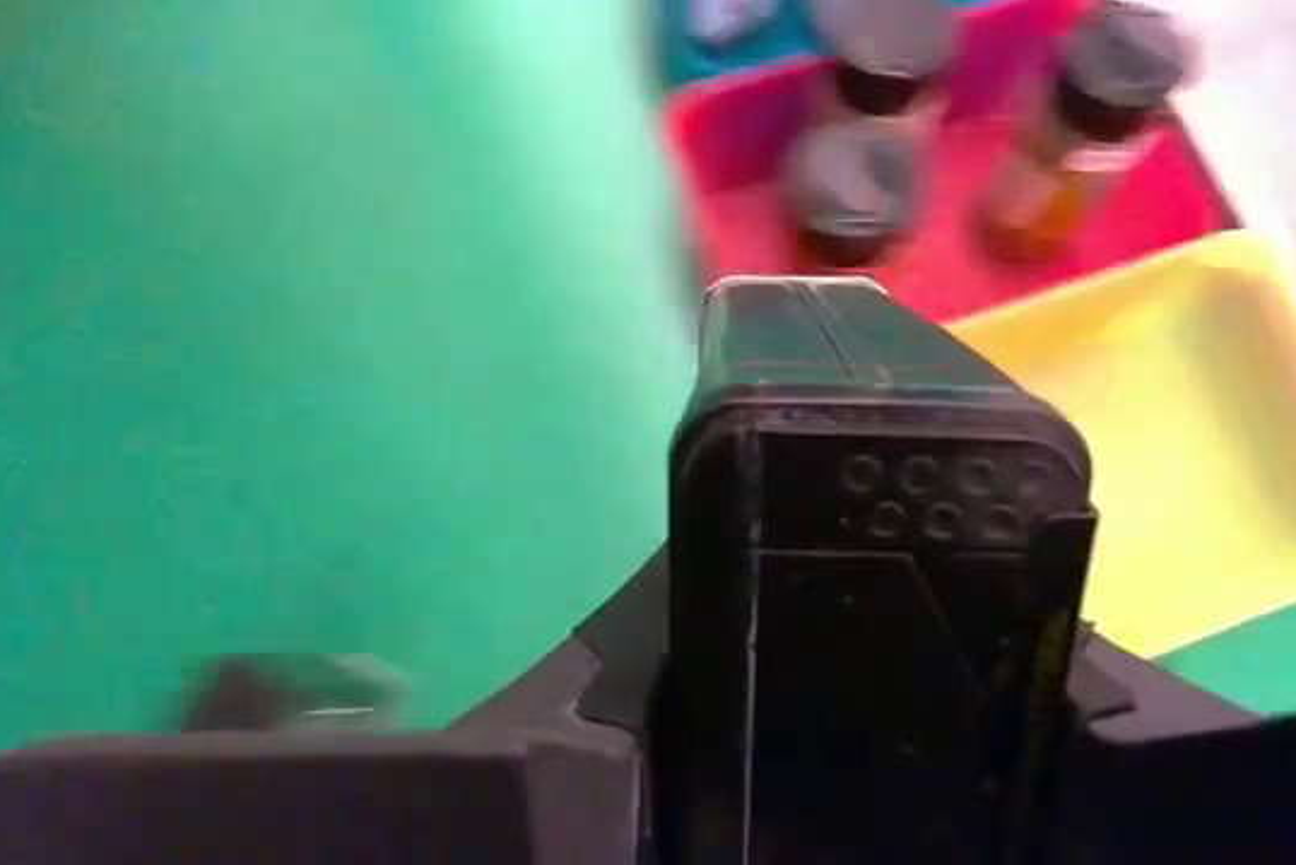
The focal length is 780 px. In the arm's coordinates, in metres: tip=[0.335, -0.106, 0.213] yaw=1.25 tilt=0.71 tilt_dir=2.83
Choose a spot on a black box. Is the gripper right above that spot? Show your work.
Black box: at (878, 480)
Going straight down, the gripper lands at: (807, 570)
Offset right in the image ≈ 0.001 m
Offset up in the image ≈ -0.003 m
Image right, in the arm's axes = (cos(yaw), sin(yaw)) = (cos(1.25), sin(1.25)) = (0.315, 0.949)
Image up, in the arm's axes = (-sin(yaw), cos(yaw)) = (-0.949, 0.315)
Move = offset right × image right + offset up × image up = 0.001 × (0.315, 0.949) + (-0.003) × (-0.949, 0.315) = (0.003, 0.000) m
Goal = tip + move = (0.335, -0.106) + (0.003, 0.000) = (0.338, -0.106) m
Length of the move = √(0.003² + 0.000²) = 0.003 m
Lined up (within 0.02 m)? 0.003 < 0.02, so yes
